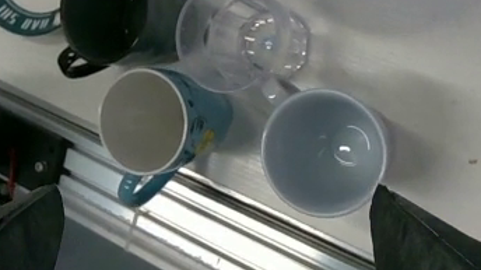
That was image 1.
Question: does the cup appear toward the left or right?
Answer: left

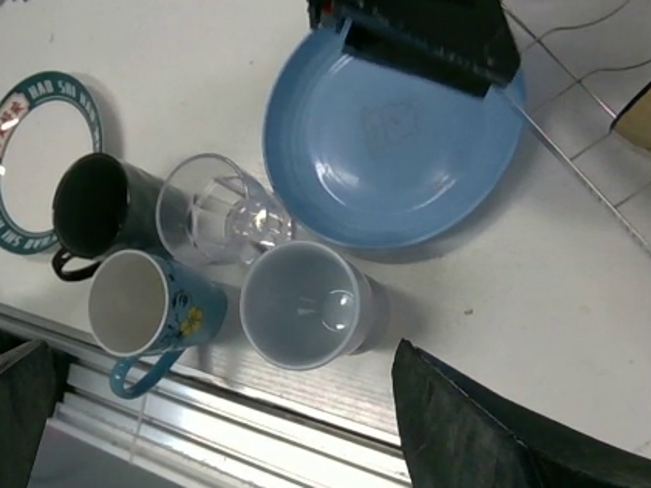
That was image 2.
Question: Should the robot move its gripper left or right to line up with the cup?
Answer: left

